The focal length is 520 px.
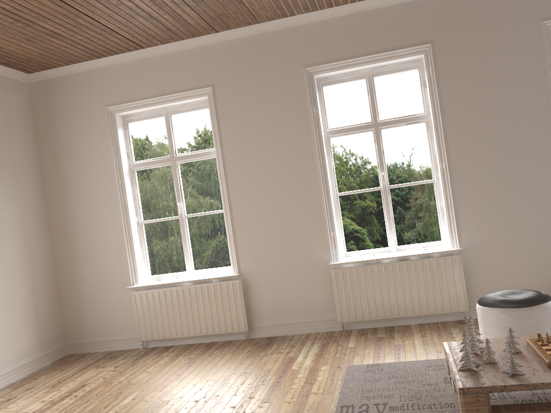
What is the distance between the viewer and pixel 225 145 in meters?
5.34

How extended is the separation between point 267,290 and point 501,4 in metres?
3.46

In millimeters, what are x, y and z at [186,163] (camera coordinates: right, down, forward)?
(-954, -458, 5660)

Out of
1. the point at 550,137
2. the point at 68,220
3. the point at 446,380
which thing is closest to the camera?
the point at 446,380

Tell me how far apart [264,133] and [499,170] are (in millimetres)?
2244

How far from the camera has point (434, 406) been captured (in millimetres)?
3035

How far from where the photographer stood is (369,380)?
3626mm

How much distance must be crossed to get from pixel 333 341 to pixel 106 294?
2.55 metres

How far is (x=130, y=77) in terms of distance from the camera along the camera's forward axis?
5.55 m

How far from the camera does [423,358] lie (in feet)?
12.9

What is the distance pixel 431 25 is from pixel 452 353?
3172 mm

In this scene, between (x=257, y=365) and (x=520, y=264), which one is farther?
(x=520, y=264)

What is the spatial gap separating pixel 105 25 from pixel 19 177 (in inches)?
74.7

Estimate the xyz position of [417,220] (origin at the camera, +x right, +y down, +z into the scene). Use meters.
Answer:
(1.41, 0.13, 5.15)

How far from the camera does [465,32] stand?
4.81 metres

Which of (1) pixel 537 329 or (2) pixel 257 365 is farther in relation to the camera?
(2) pixel 257 365

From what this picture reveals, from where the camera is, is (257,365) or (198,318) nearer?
(257,365)

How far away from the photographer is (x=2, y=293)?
5007 mm

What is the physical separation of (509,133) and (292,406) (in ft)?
10.3

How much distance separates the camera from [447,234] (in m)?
5.00

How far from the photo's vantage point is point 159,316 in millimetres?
5470

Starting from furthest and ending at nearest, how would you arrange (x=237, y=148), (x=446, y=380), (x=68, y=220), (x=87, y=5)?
1. (x=68, y=220)
2. (x=237, y=148)
3. (x=87, y=5)
4. (x=446, y=380)

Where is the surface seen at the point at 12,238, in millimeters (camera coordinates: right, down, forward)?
(-2612, 323, 5239)
